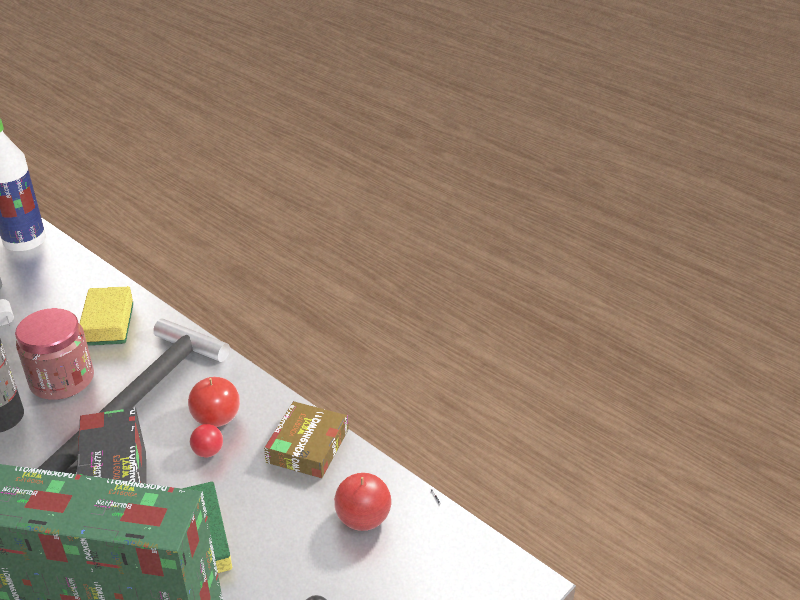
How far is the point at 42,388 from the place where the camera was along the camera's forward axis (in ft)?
4.06

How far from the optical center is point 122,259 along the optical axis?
8.828 ft

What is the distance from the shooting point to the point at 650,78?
3.59m

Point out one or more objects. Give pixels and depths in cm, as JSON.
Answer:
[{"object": "jar", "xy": [54, 353], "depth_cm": 120.9}, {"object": "ball", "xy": [206, 440], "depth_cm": 115.5}]

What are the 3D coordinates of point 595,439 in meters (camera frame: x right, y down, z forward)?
(0.438, 0.313, 2.171)

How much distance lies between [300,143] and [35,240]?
175.5cm

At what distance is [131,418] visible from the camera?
3.680 feet

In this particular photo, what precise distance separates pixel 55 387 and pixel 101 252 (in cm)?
155.3

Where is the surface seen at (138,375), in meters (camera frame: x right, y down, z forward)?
(-0.349, 0.101, 1.293)

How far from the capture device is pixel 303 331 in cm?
245.5

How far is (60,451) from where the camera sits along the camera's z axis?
1.15m

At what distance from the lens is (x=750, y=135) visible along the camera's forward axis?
3260 mm

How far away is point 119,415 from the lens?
1.12m

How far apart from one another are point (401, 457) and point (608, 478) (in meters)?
0.45

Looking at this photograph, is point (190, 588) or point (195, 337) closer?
point (190, 588)

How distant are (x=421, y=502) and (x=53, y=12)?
356.9cm

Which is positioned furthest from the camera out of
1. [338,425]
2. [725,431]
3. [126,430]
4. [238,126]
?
[238,126]
